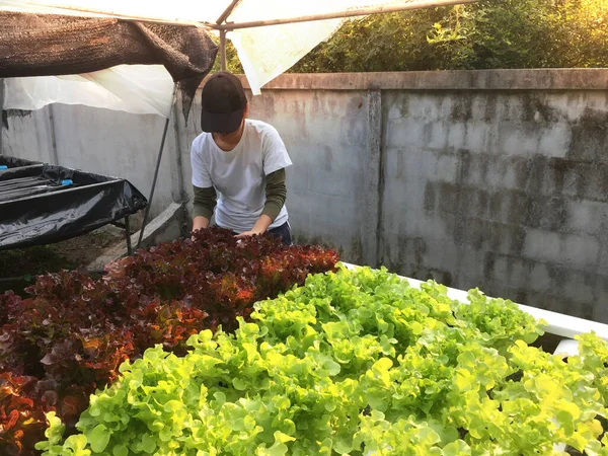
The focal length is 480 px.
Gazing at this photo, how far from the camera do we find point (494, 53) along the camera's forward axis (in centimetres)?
483

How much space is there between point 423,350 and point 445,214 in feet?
10.0

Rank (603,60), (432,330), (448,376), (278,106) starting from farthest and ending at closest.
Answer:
(278,106) > (603,60) > (432,330) > (448,376)

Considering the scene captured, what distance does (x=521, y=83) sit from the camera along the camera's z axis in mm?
4027

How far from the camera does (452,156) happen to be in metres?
4.59

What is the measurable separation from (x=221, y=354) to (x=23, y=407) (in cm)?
63

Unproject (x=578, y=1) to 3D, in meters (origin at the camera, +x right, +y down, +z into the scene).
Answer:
(2.73, -2.25, 4.81)

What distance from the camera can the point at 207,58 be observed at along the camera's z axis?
404 centimetres

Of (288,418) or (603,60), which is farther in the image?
(603,60)

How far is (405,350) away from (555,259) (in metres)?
2.80

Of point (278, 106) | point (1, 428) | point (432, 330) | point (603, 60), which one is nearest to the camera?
point (1, 428)

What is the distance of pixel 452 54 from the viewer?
16.3 feet

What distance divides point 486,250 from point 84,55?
3755mm

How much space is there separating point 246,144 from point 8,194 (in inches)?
142

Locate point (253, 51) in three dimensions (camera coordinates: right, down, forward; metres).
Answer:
(-0.40, -1.40, 3.82)

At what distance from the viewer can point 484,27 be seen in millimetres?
4941

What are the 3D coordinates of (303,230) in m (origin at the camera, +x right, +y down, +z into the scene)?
(-0.01, 0.03, 6.08)

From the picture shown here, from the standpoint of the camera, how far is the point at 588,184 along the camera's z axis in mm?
3914

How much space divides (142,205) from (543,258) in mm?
4029

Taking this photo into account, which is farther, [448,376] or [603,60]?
[603,60]

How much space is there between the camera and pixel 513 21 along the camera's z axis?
478 cm

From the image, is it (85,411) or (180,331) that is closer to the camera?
(85,411)

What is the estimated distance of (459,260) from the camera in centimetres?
481
